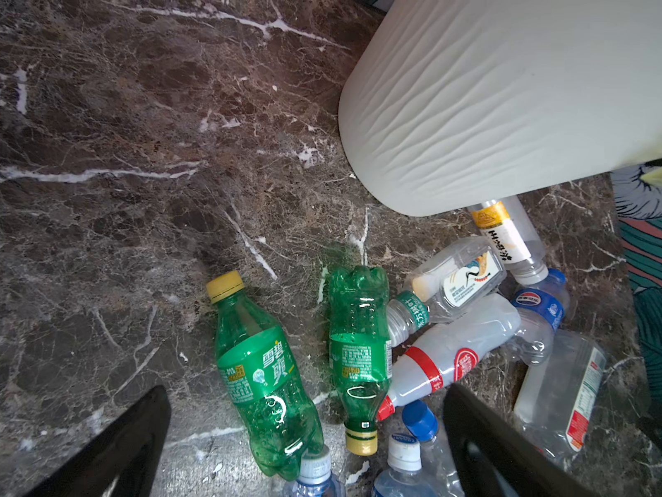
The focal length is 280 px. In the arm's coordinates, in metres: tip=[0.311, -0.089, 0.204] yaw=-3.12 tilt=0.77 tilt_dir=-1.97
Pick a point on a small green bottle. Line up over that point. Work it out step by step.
Small green bottle: at (255, 361)
Spot straight below the gripper: (235, 349)
Error right in the picture ≈ 0.015 m
Error up in the picture ≈ -0.008 m
Picture right, in the arm's axes = (cos(yaw), sin(yaw)) = (cos(-3.12), sin(-3.12)) = (-1.000, -0.022)
Picture up, in the arm's axes = (-sin(yaw), cos(yaw)) = (0.022, -1.000)
Move = error right * picture right + error up * picture up = 0.015 * (-1.000, -0.022) + (-0.008) * (0.022, -1.000) = (-0.015, 0.008) m
Target = tip + move = (0.311, -0.089) + (-0.015, 0.008) = (0.296, -0.081) m
Distance to move = sqrt((-0.015)^2 + 0.008^2) = 0.017 m
Already lined up (within 0.02 m)? 0.017 < 0.02, so yes
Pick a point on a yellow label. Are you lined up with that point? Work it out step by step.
Yellow label: at (490, 216)
Spot straight below the gripper: (235, 349)
Error right in the picture ≈ 0.338 m
Error up in the picture ≈ 0.143 m
Picture right, in the arm's axes = (cos(yaw), sin(yaw)) = (cos(-3.12), sin(-3.12)) = (-1.000, -0.022)
Picture up, in the arm's axes = (-sin(yaw), cos(yaw)) = (0.022, -1.000)
Move = error right * picture right + error up * picture up = 0.338 * (-1.000, -0.022) + 0.143 * (0.022, -1.000) = (-0.335, -0.150) m
Target = tip + move = (0.311, -0.089) + (-0.335, -0.150) = (-0.024, -0.239) m
Distance to move = sqrt((-0.335)^2 + (-0.150)^2) = 0.367 m
Lined up (within 0.02 m)? 0.367 >= 0.02, so no
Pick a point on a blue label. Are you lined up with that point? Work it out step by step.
Blue label: at (531, 299)
Spot straight below the gripper: (235, 349)
Error right in the picture ≈ 0.396 m
Error up in the picture ≈ 0.039 m
Picture right, in the arm's axes = (cos(yaw), sin(yaw)) = (cos(-3.12), sin(-3.12)) = (-1.000, -0.022)
Picture up, in the arm's axes = (-sin(yaw), cos(yaw)) = (0.022, -1.000)
Move = error right * picture right + error up * picture up = 0.396 * (-1.000, -0.022) + 0.039 * (0.022, -1.000) = (-0.395, -0.048) m
Target = tip + move = (0.311, -0.089) + (-0.395, -0.048) = (-0.084, -0.137) m
Distance to move = sqrt((-0.395)^2 + (-0.048)^2) = 0.398 m
Lined up (within 0.02 m)? 0.398 >= 0.02, so no
